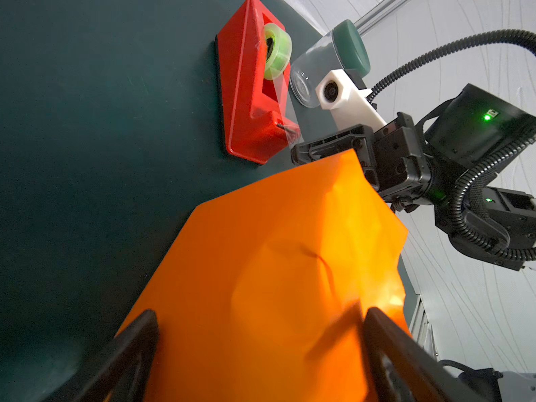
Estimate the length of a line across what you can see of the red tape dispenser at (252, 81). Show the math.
True size ~ 7.7 cm
Endpoints: (220, 85), (289, 78)
Size in pixels = sqrt((289 - 220)**2 + (85 - 78)**2) = 69 px
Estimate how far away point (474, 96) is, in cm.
15.8
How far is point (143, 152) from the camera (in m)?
0.181
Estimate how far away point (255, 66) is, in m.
0.225
